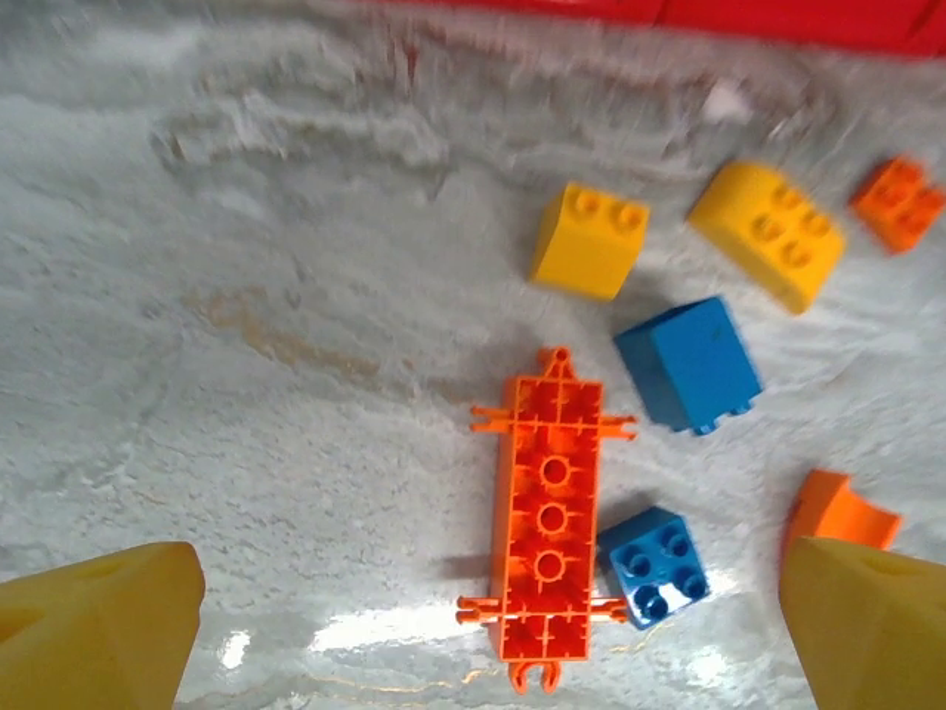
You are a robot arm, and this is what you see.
Sliding the long orange brick at <550, 534> over to the blue brick at <691, 363> would move it in the image in this vertical direction: up.
Keeping the gripper fixed, to line up with it the blue brick at <691, 363> would have to be pushed in this view to the left.
To line up with the gripper, the long orange brick at <550, 534> must be moved to the left in this image.
